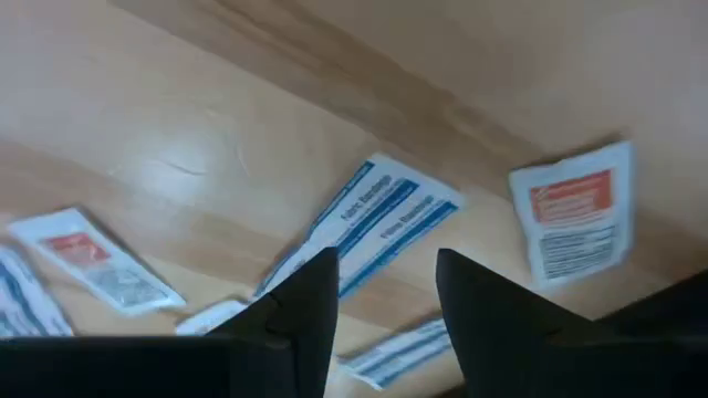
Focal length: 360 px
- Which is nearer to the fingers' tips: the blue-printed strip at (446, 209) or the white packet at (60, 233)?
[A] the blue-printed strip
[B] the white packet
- [A] the blue-printed strip
